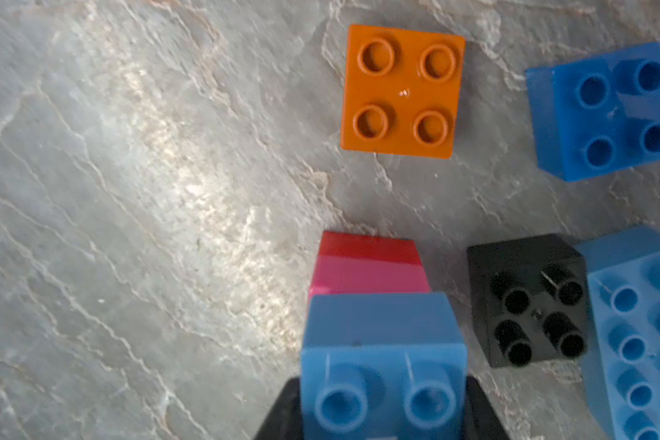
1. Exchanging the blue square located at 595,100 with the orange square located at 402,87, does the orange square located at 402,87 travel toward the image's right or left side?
Right.
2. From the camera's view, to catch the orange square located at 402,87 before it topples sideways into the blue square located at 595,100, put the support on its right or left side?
Right.
